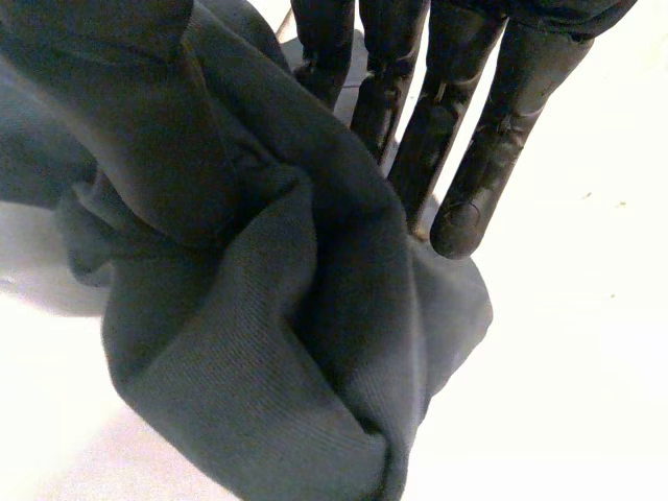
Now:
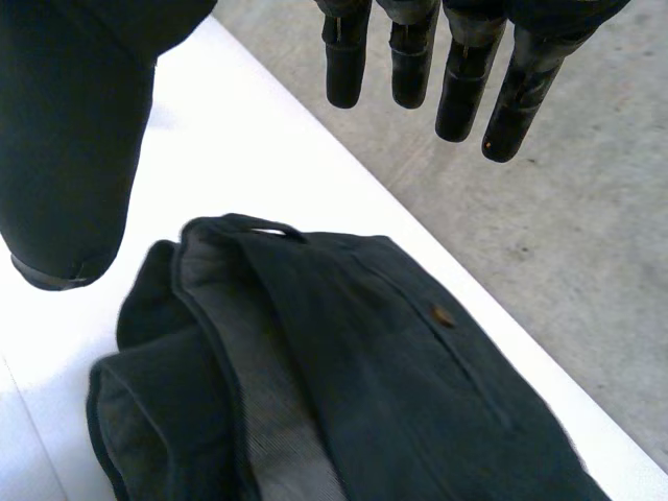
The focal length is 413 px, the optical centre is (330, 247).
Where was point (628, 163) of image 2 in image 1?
out of view
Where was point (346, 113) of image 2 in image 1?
hidden
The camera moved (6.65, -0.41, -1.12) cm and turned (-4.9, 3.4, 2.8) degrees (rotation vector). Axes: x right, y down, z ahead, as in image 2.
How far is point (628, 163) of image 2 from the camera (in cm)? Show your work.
In image 1: out of view, so can't triangulate
Estimated depth ≈ 48.5 cm
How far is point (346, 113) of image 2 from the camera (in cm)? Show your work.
In image 1: hidden, so can't triangulate
Estimated depth ≈ 68.7 cm
